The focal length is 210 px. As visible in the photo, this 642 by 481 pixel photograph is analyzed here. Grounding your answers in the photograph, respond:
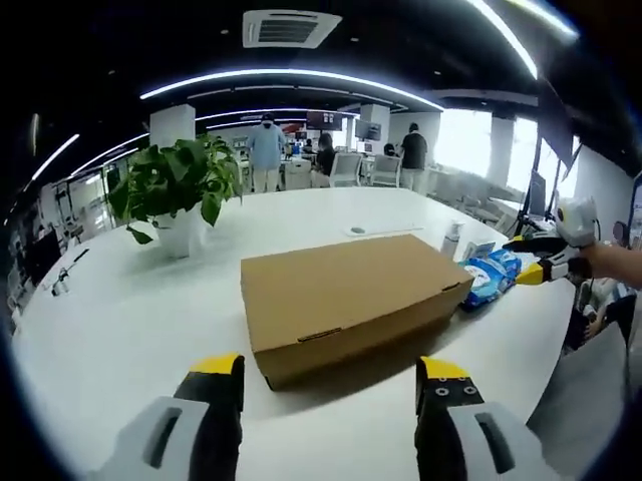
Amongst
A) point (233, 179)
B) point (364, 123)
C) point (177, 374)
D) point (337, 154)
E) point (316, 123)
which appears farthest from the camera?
point (364, 123)

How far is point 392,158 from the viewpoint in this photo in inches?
114.71

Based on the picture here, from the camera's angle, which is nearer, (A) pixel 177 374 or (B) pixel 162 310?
(A) pixel 177 374

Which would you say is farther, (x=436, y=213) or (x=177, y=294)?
(x=436, y=213)

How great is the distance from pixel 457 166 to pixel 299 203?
468.6 centimetres

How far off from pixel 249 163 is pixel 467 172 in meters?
4.052

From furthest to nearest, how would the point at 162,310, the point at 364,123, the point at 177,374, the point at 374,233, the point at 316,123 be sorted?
the point at 364,123
the point at 316,123
the point at 374,233
the point at 162,310
the point at 177,374

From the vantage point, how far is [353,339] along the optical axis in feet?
0.642

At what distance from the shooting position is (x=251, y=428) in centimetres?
16.1

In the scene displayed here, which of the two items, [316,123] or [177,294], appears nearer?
[177,294]

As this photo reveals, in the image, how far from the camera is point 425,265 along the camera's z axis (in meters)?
0.280

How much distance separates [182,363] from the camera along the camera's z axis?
21.2cm

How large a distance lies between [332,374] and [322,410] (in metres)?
0.050

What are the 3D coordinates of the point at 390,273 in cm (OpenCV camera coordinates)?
(7.5, 1.5, 26.1)

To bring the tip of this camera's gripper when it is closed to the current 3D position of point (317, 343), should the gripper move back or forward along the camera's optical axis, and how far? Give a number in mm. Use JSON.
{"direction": "forward", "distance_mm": 53}

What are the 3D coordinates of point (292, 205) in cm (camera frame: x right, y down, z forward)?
(-14.9, -21.3, 78.4)

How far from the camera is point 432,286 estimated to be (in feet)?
0.779

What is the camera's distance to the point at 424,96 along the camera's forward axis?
11.335ft

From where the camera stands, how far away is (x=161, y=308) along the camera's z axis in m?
0.291

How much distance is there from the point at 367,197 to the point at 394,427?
0.912m

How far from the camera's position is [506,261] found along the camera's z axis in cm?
38.1

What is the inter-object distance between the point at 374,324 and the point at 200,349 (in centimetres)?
24.0

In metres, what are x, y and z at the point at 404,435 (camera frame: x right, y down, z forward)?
(0.078, 0.186, 0.159)

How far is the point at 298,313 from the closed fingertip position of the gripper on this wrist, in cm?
7.9

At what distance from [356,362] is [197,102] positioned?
630.2 cm

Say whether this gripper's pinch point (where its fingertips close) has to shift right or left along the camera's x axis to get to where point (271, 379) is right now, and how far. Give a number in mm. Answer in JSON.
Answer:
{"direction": "left", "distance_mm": 59}

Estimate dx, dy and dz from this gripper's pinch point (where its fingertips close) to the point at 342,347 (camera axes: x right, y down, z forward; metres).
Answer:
(0.014, 0.034, 0.072)
